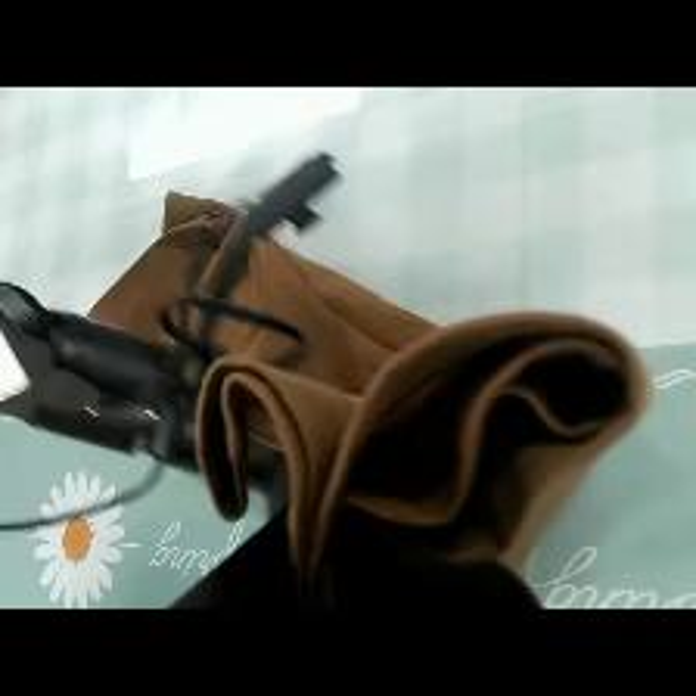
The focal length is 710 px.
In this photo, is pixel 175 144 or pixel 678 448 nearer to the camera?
pixel 678 448

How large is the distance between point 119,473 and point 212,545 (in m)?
0.12

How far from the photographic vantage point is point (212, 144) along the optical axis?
0.62m

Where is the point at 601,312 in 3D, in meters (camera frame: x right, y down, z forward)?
(0.175, -0.044, 0.417)

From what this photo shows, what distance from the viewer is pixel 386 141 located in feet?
1.70

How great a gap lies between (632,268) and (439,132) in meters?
0.17

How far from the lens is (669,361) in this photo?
1.288ft

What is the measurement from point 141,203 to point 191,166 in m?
0.07

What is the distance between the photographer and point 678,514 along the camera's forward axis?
37.7cm

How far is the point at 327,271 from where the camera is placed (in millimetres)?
506

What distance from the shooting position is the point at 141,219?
0.66 metres

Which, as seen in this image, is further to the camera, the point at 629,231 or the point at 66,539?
the point at 66,539

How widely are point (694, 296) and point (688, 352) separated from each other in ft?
0.10

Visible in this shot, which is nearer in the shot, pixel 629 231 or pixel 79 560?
pixel 629 231

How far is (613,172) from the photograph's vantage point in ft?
1.40

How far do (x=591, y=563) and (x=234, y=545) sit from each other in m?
0.25

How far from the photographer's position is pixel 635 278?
0.41 metres

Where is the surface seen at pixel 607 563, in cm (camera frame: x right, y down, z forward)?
(16.8, 9.8, 39.2)

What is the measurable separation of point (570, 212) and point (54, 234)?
51.4 cm

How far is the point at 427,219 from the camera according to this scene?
49.2 centimetres

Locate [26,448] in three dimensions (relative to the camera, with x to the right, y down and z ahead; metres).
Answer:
(-0.271, 0.061, 0.701)
